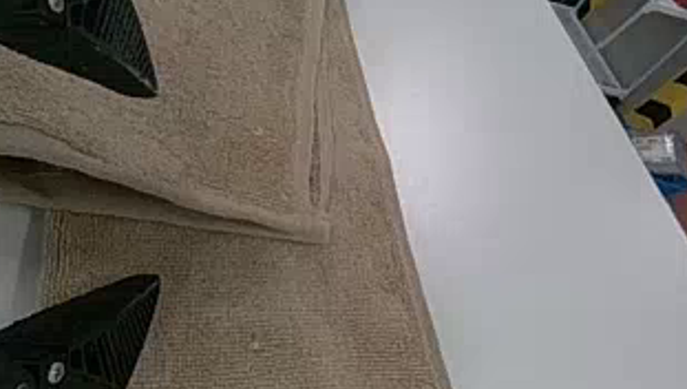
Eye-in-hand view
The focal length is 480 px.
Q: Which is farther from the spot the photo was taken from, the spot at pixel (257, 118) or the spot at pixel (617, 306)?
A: spot at pixel (617, 306)
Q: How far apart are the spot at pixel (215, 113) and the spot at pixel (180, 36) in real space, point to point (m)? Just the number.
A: 0.056
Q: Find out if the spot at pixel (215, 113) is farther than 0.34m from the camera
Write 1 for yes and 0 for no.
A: 0
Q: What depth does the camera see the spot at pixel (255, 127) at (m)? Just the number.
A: 0.260
